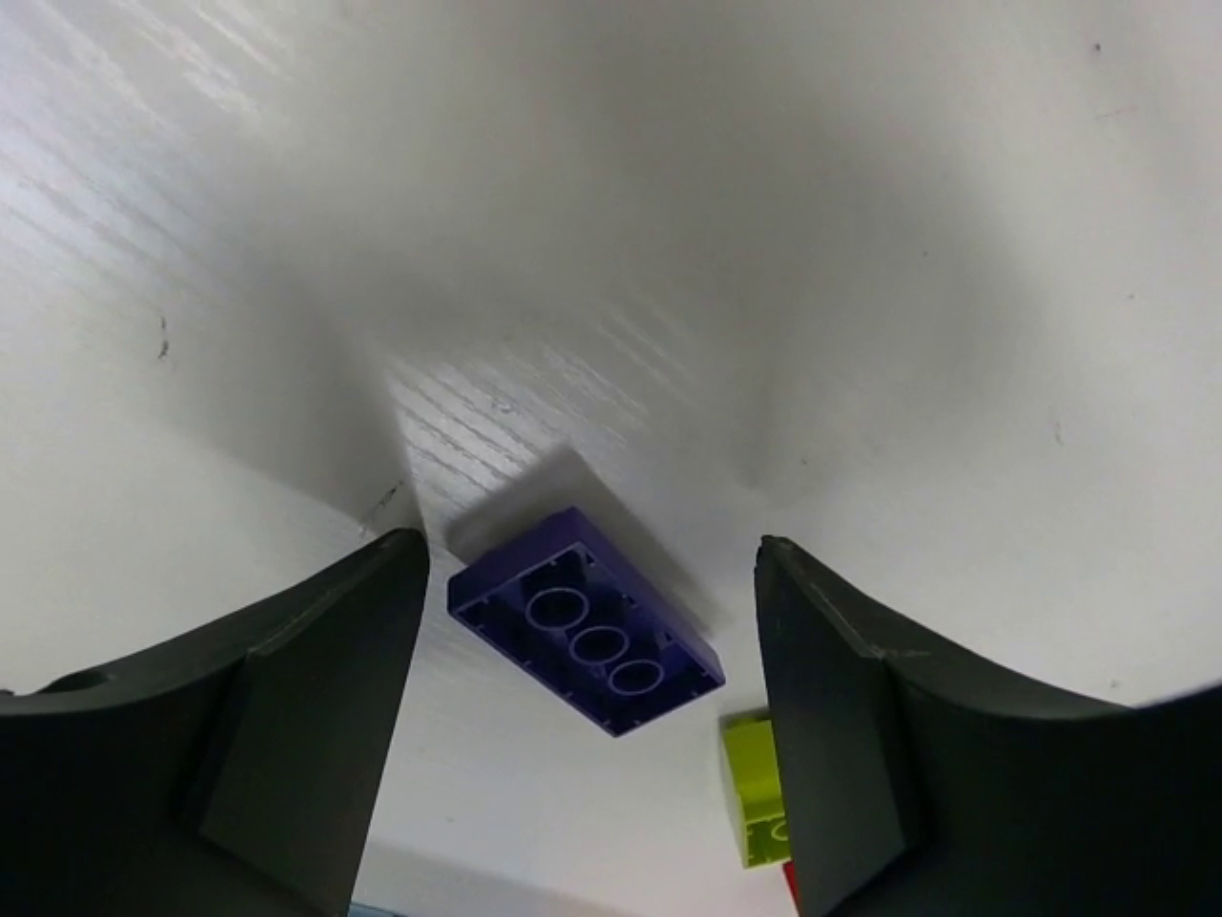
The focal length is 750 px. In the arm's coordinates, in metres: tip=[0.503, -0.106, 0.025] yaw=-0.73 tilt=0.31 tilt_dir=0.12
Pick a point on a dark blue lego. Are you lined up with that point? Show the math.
Dark blue lego: at (558, 600)
Where the gripper would land: (580, 549)
Error right in the picture ≈ -0.005 m
Error up in the picture ≈ -0.011 m
Picture right, in the arm's axes = (cos(yaw), sin(yaw)) = (cos(-0.73), sin(-0.73)) = (0.745, -0.667)
Picture up, in the arm's axes = (-sin(yaw), cos(yaw)) = (0.667, 0.745)
Move = error right · picture right + error up · picture up = -0.005 · (0.745, -0.667) + (-0.011) · (0.667, 0.745) = (-0.011, -0.005) m
New position = tip + move = (0.503, -0.106) + (-0.011, -0.005) = (0.492, -0.111) m
Length of the move = √((-0.011)² + (-0.005)²) = 0.012 m
Lined up (within 0.02 m)? 0.012 < 0.02, so yes
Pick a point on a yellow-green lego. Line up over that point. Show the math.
Yellow-green lego: at (745, 736)
Where the gripper would land: (580, 549)
Error right in the picture ≈ 0.044 m
Error up in the picture ≈ -0.079 m
Picture right, in the arm's axes = (cos(yaw), sin(yaw)) = (cos(-0.73), sin(-0.73)) = (0.745, -0.667)
Picture up, in the arm's axes = (-sin(yaw), cos(yaw)) = (0.667, 0.745)
Move = error right · picture right + error up · picture up = 0.044 · (0.745, -0.667) + (-0.079) · (0.667, 0.745) = (-0.020, -0.088) m
New position = tip + move = (0.503, -0.106) + (-0.020, -0.088) = (0.483, -0.194) m
Length of the move = √((-0.020)² + (-0.088)²) = 0.090 m
Lined up already (within 0.02 m)? 0.090 ≥ 0.02, so no
